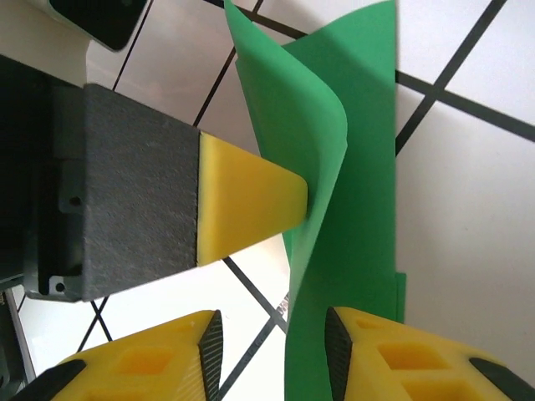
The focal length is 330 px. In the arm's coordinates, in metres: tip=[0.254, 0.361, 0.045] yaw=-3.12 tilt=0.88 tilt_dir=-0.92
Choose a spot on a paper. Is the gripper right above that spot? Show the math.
Paper: pixel (351, 125)
Going straight down, the gripper lands at: (327, 314)
Gap right in the picture: about 0.014 m
Gap up in the picture: about 0.068 m
Picture right, in the arm's axes = (cos(yaw), sin(yaw)) = (cos(-3.12), sin(-3.12)) = (-1.000, -0.022)
Picture up, in the arm's axes = (-sin(yaw), cos(yaw)) = (0.022, -1.000)
Move = gap right * picture right + gap up * picture up = 0.014 * (-1.000, -0.022) + 0.068 * (0.022, -1.000) = (-0.013, -0.068) m
Goal = tip + move = (0.254, 0.361) + (-0.013, -0.068) = (0.241, 0.293) m
Length of the move = sqrt((-0.013)^2 + (-0.068)^2) = 0.069 m
Lined up (within 0.02 m)? 0.069 >= 0.02, so no
